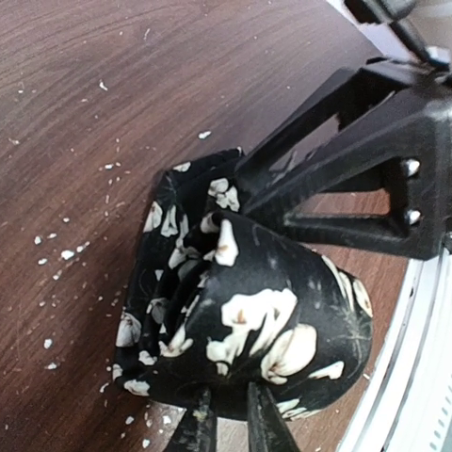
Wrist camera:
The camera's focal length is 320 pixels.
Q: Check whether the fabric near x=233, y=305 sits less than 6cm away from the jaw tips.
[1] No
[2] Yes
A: 2
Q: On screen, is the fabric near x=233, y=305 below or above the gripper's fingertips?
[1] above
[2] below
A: 1
